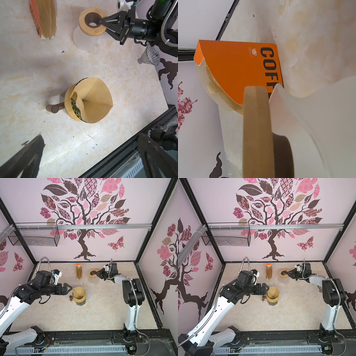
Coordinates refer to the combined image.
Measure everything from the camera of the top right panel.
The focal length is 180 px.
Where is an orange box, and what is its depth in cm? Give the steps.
Position in the image: (239, 70)
Edge pixels: (237, 103), (239, 41)
Size in the image = √((239 - 237)² + (103 - 41)²) = 62 px
Physical size ≈ 8.1 cm
Depth = focal length · physical size / size in the image = 180 · 8.1 / 62 = 23.5 cm
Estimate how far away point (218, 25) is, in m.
0.58
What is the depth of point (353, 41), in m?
0.16
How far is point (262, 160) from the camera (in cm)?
6.9
